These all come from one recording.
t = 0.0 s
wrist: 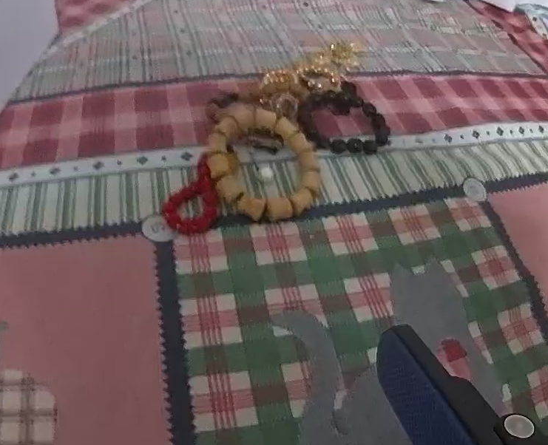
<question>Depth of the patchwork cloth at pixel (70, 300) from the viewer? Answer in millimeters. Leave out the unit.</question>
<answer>243</answer>
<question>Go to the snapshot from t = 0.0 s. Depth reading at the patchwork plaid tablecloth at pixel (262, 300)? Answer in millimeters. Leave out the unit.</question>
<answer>264</answer>
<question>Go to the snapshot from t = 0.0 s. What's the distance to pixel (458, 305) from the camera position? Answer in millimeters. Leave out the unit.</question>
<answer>277</answer>
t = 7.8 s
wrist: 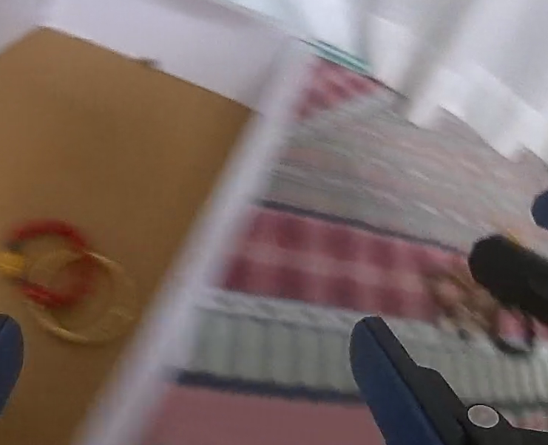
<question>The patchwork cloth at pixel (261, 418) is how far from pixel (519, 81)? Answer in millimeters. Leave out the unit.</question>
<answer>560</answer>
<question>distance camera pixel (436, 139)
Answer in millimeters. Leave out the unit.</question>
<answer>575</answer>
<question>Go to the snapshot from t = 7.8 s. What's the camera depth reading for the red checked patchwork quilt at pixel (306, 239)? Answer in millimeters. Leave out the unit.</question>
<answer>388</answer>
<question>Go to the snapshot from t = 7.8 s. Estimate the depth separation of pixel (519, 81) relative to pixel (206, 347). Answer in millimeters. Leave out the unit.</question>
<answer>267</answer>
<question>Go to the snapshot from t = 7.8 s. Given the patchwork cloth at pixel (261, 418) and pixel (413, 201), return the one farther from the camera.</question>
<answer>pixel (413, 201)</answer>
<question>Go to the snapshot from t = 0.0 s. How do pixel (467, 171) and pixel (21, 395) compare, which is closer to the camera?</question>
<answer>pixel (21, 395)</answer>
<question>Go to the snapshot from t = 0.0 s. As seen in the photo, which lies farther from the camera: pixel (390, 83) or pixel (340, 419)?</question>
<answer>pixel (390, 83)</answer>
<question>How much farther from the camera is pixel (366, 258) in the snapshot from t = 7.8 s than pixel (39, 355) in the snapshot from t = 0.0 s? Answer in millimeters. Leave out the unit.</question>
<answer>181</answer>
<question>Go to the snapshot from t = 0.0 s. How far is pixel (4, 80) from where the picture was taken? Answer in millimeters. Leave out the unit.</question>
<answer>337</answer>
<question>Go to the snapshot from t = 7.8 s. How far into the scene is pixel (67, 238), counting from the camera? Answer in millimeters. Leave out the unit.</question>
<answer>302</answer>
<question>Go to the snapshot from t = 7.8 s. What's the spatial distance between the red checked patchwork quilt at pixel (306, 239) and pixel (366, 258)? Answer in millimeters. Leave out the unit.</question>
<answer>59</answer>
